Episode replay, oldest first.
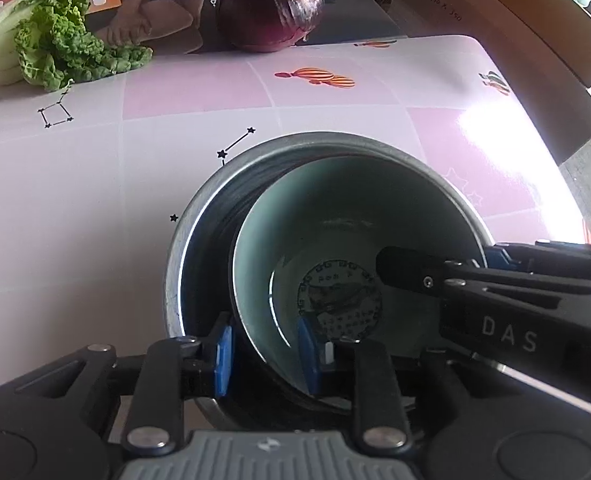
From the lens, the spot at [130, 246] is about 203 millimeters away.
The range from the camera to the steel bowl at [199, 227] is 168 millimeters.
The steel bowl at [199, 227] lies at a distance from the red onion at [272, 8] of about 233 millimeters.
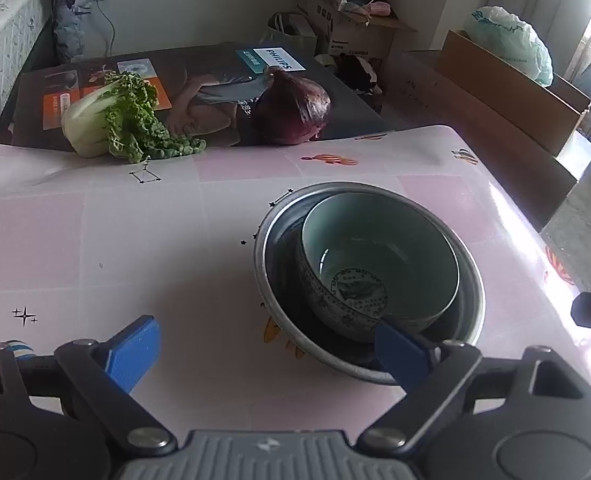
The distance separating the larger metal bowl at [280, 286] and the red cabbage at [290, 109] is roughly 273 millimeters.
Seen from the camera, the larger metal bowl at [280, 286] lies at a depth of 248 millimeters.
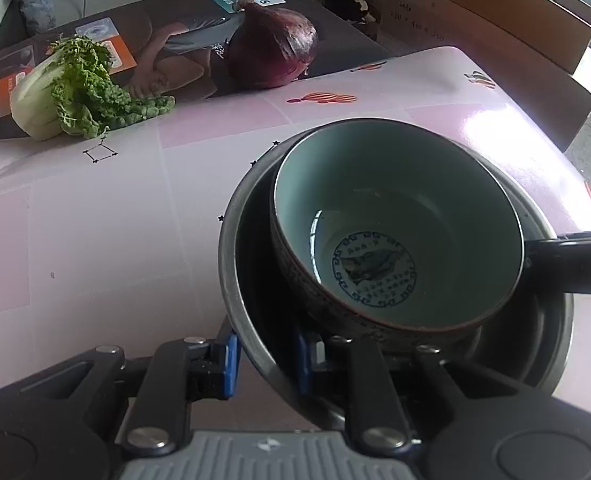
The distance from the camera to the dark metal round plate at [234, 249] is 143 millimeters.
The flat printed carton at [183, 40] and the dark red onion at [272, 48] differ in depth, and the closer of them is the dark red onion.
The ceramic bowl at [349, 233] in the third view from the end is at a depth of 188 millimeters.
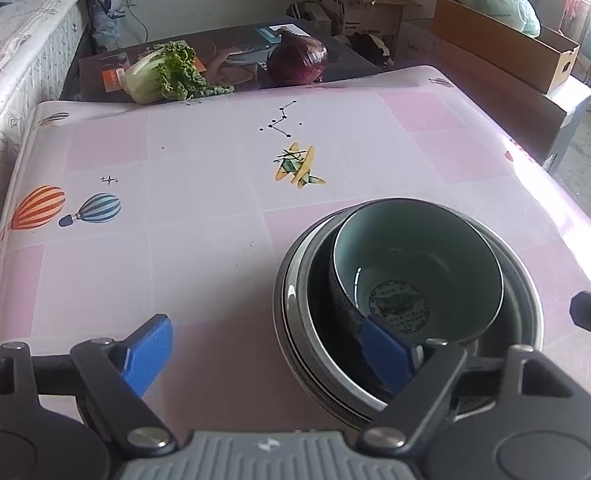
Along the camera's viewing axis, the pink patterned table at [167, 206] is 359 millimeters out.
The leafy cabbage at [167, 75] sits 526 millimeters from the camera.
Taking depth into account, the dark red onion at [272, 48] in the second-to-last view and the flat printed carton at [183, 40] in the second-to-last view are 181 millimeters apart.
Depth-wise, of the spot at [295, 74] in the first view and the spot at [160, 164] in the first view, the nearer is the spot at [160, 164] in the first view.
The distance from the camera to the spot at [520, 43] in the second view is 788 millimeters.
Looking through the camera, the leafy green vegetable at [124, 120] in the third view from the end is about 393 millimeters away.
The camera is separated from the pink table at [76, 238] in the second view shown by 285 millimeters.
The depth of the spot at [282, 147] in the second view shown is 473 millimeters.
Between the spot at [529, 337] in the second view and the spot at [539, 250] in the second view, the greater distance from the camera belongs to the spot at [539, 250] in the second view.
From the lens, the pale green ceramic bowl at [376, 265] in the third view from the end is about 302 millimeters away.
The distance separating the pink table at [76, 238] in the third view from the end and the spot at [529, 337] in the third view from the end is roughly 398 millimeters.
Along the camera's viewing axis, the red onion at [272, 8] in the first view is 299 millimeters out.
